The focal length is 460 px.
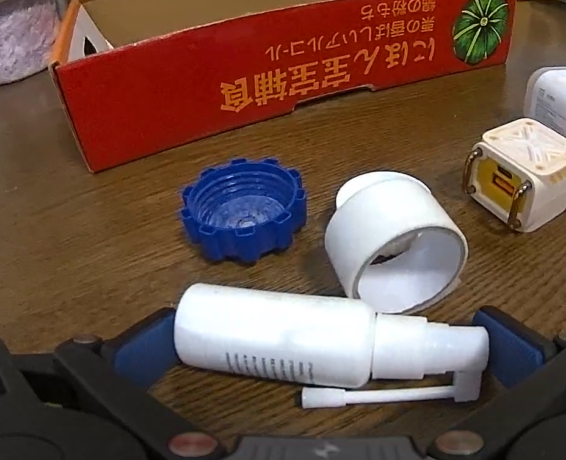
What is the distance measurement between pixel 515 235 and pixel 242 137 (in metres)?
0.164

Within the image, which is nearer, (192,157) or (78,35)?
(192,157)

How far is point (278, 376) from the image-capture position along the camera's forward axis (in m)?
0.131

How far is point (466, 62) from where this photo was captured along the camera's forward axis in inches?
12.18

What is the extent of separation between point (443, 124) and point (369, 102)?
53 millimetres

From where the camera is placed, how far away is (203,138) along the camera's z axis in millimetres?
271

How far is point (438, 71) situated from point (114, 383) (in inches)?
11.97

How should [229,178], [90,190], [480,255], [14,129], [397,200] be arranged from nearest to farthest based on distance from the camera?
1. [397,200]
2. [480,255]
3. [229,178]
4. [90,190]
5. [14,129]

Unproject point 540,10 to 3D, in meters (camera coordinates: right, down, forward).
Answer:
(0.315, -0.270, 0.450)

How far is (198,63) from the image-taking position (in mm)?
237

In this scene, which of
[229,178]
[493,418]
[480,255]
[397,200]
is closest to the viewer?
[493,418]

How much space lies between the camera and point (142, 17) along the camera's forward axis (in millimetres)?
406

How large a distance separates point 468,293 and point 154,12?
1.302ft

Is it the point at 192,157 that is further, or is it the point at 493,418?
the point at 192,157

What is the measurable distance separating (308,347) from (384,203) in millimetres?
52

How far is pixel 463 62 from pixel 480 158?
6.28 inches

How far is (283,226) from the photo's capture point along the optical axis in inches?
7.08

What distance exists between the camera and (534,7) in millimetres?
463

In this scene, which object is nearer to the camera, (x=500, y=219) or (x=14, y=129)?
(x=500, y=219)

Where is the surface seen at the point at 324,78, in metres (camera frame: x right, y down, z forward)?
(0.025, -0.095, 0.274)

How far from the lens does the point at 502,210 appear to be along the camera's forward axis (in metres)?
0.185

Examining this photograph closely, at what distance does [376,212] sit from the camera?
0.471 feet

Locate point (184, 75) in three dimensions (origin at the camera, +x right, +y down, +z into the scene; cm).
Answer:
(-5.6, -8.4, 23.8)
